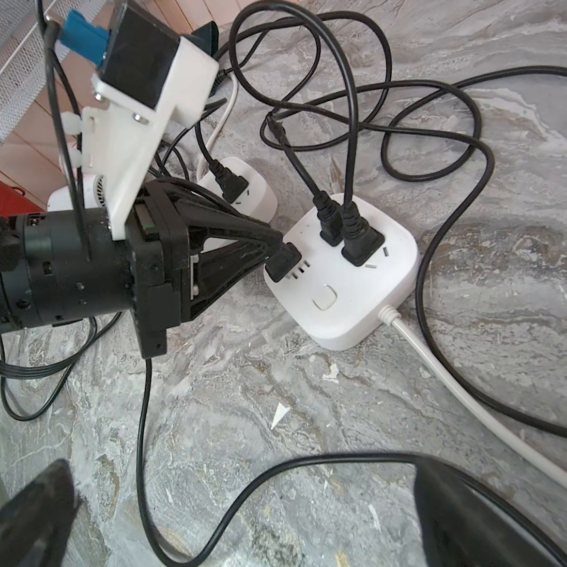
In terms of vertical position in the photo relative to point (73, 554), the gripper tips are further up.
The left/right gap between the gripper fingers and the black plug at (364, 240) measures 7.8 cm to the right.
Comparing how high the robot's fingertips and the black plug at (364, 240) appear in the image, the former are lower.
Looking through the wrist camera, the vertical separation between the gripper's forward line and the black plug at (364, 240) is 0.7 cm up.
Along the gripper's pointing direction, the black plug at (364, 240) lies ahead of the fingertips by 16.0 cm.
